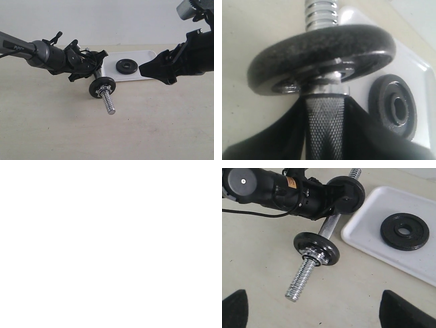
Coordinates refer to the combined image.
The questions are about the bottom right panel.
Range to the tray at (x=375, y=232)? Approx. 43.3 centimeters
Can you confirm the tray at (x=375, y=232) lies to the right of the end effector? Answer yes or no. Yes
What is the remaining forward travel for the fingers to reach the bar at (x=329, y=226)? Approx. 26.7 centimeters
How far is the bar at (x=329, y=226) displaced sideways from the gripper fingers? 2.8 centimeters to the right
